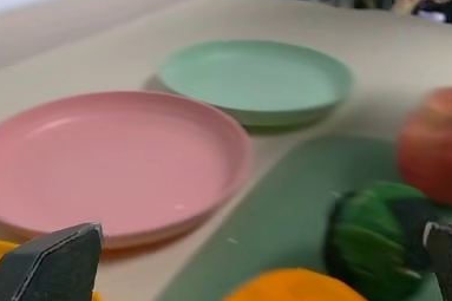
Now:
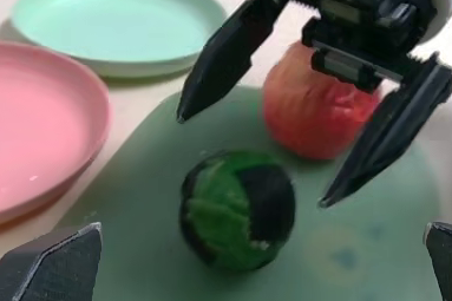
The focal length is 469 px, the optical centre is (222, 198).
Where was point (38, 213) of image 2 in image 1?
[181, 236]
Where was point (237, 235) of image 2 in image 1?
[386, 262]
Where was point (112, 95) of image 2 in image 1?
[246, 140]
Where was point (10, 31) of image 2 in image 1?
[156, 83]
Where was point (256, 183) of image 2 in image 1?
[406, 212]
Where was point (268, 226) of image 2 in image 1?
[417, 255]
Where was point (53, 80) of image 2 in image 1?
[194, 125]
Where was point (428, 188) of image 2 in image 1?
out of view
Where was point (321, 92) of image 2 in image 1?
out of view
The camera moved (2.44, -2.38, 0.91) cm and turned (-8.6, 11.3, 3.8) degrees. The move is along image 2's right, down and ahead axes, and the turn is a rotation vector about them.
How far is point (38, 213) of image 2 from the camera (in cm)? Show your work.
Same point in image 1: (181, 236)
Lens distortion: small
With the camera's turn undone = (181, 236) rotated by (8.6, -11.3, -3.8) degrees = (85, 171)
Shift in x = 85 - 38 = 47 px
Pixels from centre = 85 - 222 = -137 px
Depth = (focal length × move right - pixels from centre × move ahead) / shift = (469 × 2.44 - (-137) × 0.91) / 47 = (1144.36 - (-124.67)) / 47 = 1269.03 / 47 = 27.0 cm
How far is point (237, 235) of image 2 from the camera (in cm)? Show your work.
Same point in image 1: (386, 262)
Lens distortion: small
With the camera's turn undone = (386, 262) rotated by (8.6, -11.3, -3.8) degrees = (288, 182)
Shift in y = 182 - 235 = -53 px
Pixels from centre = 182 - 198 = -16 px
Depth = (focal length × move down - pixels from centre × move ahead) / shift = (469 × (-2.38) - (-16) × 0.91) / (-53) = (-1116.22 - (-14.56)) / (-53) = -1101.66 / (-53) = 20.8 cm
